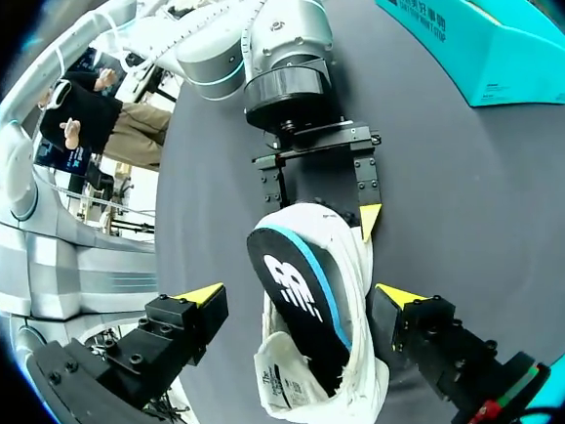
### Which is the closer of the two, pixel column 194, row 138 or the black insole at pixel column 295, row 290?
black insole at pixel column 295, row 290

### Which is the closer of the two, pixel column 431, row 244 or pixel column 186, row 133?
pixel column 431, row 244

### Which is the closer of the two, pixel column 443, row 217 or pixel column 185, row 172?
pixel column 443, row 217

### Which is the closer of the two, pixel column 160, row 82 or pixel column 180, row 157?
pixel column 180, row 157

